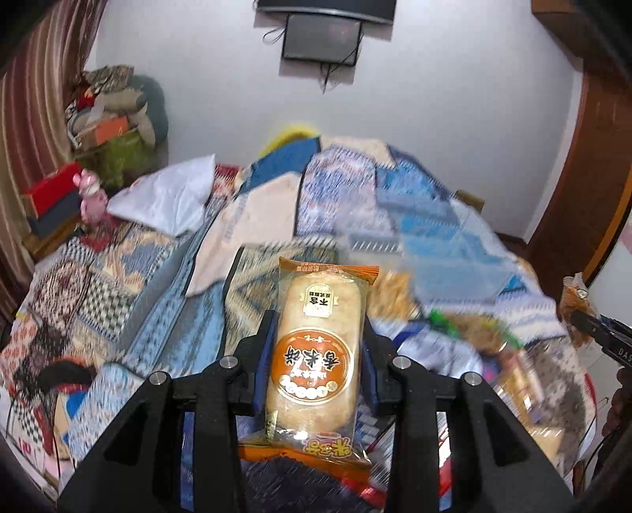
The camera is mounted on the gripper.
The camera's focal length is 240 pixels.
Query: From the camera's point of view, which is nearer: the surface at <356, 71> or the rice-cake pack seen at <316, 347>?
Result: the rice-cake pack seen at <316, 347>
